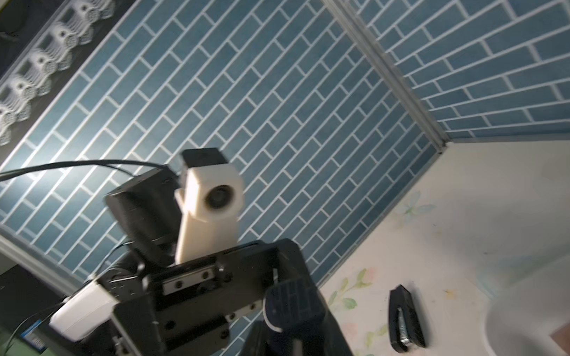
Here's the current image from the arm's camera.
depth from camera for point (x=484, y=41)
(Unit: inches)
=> 17.9 in
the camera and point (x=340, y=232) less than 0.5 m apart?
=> Nope
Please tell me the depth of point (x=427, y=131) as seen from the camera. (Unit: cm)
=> 72.0 cm
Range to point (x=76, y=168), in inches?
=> 24.7 in
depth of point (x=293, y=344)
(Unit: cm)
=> 7.0 cm
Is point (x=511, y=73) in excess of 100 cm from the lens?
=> Nope
